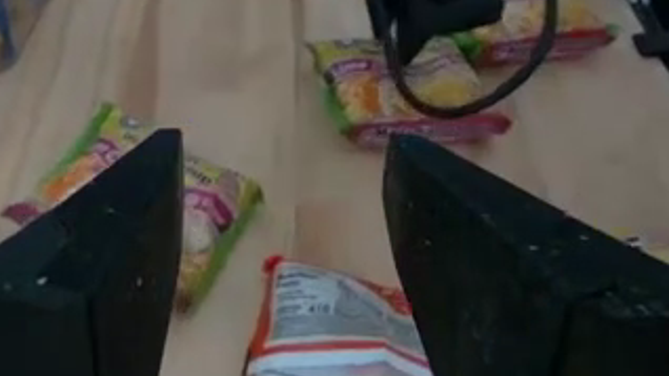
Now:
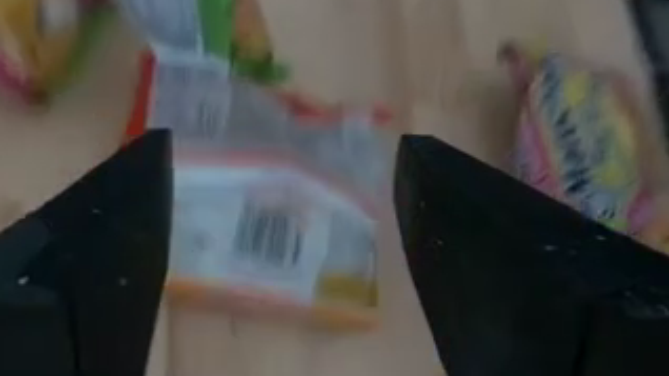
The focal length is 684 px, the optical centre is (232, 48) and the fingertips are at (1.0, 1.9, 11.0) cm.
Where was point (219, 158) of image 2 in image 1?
[328, 344]
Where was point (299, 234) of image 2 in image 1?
out of view
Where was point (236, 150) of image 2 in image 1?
[341, 337]
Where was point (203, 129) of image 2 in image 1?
[315, 319]
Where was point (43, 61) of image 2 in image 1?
[188, 277]
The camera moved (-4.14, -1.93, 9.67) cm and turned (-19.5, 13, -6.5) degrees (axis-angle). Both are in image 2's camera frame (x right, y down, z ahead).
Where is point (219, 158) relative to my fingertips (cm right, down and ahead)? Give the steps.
In image 1: (328, 344)
Lens distortion: small
Without the rotation = (328, 344) rotated by (19.5, -13, 6.5) degrees = (151, 94)
Parallax in x = 151 − 219 = -68 px
Pixels from centre = 151 − 232 = -81 px
Depth = (focal length × move right − pixels from centre × move ahead) ÷ parallax = (684 × (-4.14) − (-81) × 9.67) ÷ (-68) = (-2831.76 − (-783.27)) ÷ (-68) = -2048.49 ÷ (-68) = 30.1 cm
Right of the camera = (x − centre x) × depth ÷ focal length = (219 − 232) × 30.1 ÷ 684 = -0.6 cm
Down from the camera = (y − centre y) × depth ÷ focal length = (158 − 48) × 30.1 ÷ 684 = 4.8 cm
Offset = (right, down, depth) − fingertips = (-0.6, 4.8, 30.1) − (1.0, 1.9, 11.0) = (-1.6, 2.9, 19.1) cm
Would the fingertips close on that exact spot? no
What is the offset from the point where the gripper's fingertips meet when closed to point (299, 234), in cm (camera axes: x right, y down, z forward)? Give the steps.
In image 1: out of view, so can't triangulate
Depth ≈ 29.8 cm
Right of the camera = (x − centre x) × depth ÷ focal length = (299 − 232) × 29.8 ÷ 684 = 2.9 cm
Down from the camera = (y − centre y) × depth ÷ focal length = (234 − 48) × 29.8 ÷ 684 = 8.1 cm
Offset = (right, down, depth) − fingertips = (2.9, 8.1, 29.8) − (1.0, 1.9, 11.0) = (1.9, 6.2, 18.8) cm
Would the fingertips close on that exact spot? no
